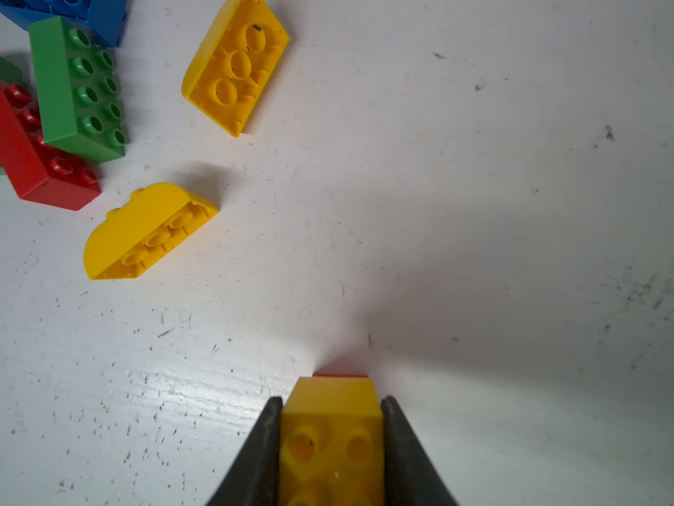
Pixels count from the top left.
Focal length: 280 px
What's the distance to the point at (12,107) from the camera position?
0.148 m.
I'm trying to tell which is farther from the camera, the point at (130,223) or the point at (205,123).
The point at (205,123).
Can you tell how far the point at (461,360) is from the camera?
0.161 m.
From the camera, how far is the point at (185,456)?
0.164 m.
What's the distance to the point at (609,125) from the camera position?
0.164 m.
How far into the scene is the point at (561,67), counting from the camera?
0.167 m.
